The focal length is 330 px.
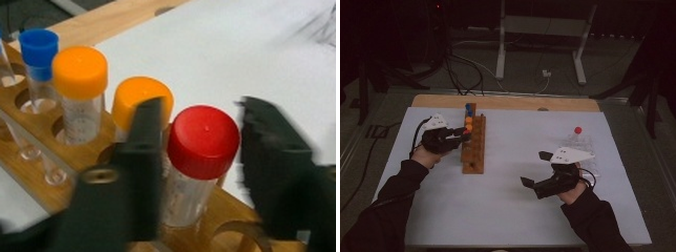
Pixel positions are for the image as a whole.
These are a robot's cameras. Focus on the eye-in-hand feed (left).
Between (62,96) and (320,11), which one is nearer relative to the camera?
(62,96)

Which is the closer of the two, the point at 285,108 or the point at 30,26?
the point at 285,108

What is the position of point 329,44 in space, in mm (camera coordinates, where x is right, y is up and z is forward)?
(197, 100, 390)

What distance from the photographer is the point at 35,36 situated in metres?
0.142

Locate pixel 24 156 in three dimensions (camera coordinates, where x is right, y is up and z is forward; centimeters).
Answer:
(-9.8, -2.1, 22.4)

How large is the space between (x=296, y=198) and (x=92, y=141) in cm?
10.3

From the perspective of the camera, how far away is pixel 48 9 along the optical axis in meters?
1.642

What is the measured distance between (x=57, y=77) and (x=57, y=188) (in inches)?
4.41

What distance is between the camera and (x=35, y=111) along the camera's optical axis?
0.529ft

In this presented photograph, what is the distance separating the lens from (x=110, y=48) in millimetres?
352

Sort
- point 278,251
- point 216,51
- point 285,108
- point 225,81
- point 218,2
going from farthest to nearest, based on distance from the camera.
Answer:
point 218,2 → point 216,51 → point 225,81 → point 285,108 → point 278,251

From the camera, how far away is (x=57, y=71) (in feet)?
0.394

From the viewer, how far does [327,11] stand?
457mm

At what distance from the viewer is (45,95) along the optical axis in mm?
155

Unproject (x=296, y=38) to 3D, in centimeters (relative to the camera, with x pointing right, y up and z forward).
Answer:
(15.9, 10.9, 39.7)

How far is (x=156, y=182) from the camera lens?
0.258ft

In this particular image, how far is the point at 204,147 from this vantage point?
89 mm

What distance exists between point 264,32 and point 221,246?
0.295 metres

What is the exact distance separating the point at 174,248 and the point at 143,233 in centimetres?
3.9

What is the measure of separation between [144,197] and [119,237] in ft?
0.088

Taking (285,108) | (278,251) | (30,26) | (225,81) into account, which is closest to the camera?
(278,251)

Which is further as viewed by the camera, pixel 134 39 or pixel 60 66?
pixel 134 39

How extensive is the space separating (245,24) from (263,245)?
34.0cm
